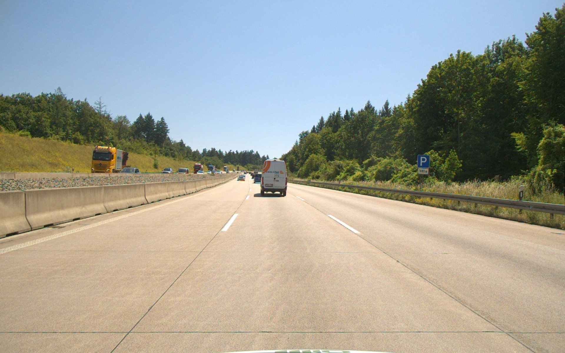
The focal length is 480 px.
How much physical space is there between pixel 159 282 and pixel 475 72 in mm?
62642

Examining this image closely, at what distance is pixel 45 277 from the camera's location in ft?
23.2

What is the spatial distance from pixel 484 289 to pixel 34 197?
11.6m

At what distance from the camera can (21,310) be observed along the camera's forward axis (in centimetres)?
538

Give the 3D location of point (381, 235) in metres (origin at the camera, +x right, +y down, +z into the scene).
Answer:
(2.51, 1.57, 12.63)

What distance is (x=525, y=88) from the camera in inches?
1897

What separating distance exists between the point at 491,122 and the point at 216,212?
178 ft

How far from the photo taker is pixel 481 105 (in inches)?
2558

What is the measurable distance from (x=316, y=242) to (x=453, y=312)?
226 inches

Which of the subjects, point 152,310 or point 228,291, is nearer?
point 152,310

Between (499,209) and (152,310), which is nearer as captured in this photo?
(152,310)

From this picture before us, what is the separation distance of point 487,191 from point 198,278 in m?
20.1

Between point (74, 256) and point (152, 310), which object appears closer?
point (152, 310)

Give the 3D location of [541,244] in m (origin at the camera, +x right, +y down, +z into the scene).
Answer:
(6.02, 1.61, 11.24)

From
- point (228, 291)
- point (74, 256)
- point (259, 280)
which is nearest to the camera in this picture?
point (228, 291)

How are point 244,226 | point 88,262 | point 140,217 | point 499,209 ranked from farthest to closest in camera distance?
1. point 499,209
2. point 140,217
3. point 244,226
4. point 88,262

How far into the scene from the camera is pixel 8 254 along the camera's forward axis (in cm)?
903

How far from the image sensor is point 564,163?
92.8 ft

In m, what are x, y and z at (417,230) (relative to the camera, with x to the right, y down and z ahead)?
(3.80, 1.59, 13.88)

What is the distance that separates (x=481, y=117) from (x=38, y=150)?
66.1m

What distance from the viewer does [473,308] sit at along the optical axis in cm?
559

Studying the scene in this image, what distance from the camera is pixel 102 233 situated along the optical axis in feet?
40.4

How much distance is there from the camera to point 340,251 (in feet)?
32.1
